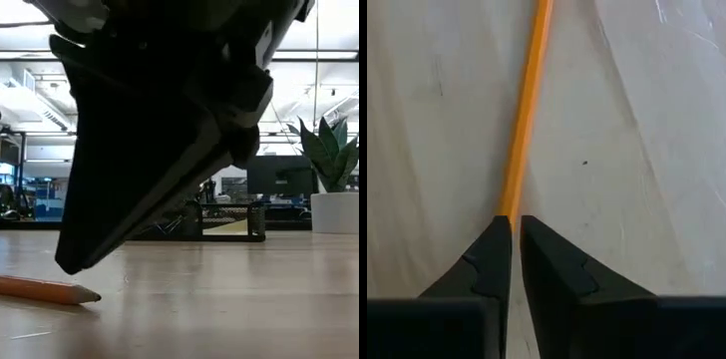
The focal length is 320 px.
1. does the pencil at (523,111) sit further than 8 centimeters away from the lens
(yes/no)
yes
2. What's the z-distance of the spot at pixel (408,46) from the camera? No need to be exact.
12 centimeters
3. distance from camera to the spot at pixel (402,273)? No need to be exact.
11 centimeters
4. Work out how far the spot at pixel (470,250) is from the camera's viewpoint. No need to be exact.
8 centimeters
5. Distance of the spot at pixel (412,114) from the lens? No need to be exact.
12 centimeters
6. Could you work out the distance between the spot at pixel (609,183) and the pencil at (523,111)? No need to be exact.
4 centimeters
7. How far away does the spot at pixel (686,186) sit from the point where this was shot? No need to be exact.
13 centimeters
8. Tell me the distance from the camera to the spot at pixel (609,183). No need to be exact.
13 centimeters
